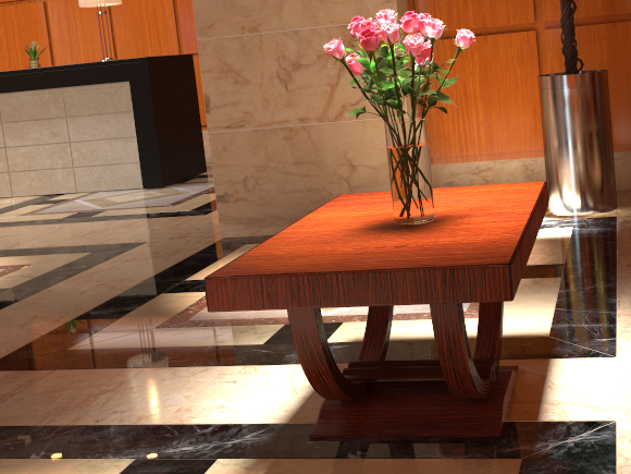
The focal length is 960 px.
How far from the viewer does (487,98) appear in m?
6.02

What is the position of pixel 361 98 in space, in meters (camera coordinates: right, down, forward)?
(0.29, -0.86, 5.94)

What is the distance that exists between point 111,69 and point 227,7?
8.83 feet

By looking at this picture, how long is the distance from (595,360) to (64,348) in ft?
6.70

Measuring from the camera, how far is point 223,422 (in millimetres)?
2885

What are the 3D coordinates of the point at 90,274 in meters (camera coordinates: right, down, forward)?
(-1.17, 0.19, 5.24)

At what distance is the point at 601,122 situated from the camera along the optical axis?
5.17m

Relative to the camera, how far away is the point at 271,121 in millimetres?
6149

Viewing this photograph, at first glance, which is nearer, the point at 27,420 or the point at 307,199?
the point at 27,420

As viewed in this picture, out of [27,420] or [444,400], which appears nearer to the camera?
[444,400]

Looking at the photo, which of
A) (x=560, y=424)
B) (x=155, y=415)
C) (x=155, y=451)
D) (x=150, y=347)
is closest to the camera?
(x=560, y=424)

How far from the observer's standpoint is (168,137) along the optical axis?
8694 millimetres

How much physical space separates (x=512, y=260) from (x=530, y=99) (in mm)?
4018

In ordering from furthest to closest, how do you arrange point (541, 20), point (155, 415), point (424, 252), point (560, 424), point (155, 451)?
point (541, 20) > point (155, 415) > point (155, 451) > point (560, 424) > point (424, 252)

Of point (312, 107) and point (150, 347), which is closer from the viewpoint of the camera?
point (150, 347)

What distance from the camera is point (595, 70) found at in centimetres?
539

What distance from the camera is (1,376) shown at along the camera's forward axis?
3.62 meters

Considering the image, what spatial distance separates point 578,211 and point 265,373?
263 cm

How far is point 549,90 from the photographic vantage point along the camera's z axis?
5.21 meters

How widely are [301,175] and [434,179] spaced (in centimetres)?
87

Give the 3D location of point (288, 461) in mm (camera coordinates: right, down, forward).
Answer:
(-65, 573, 2553)

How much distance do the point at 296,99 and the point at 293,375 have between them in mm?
3140

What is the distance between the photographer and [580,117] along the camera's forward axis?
515 cm
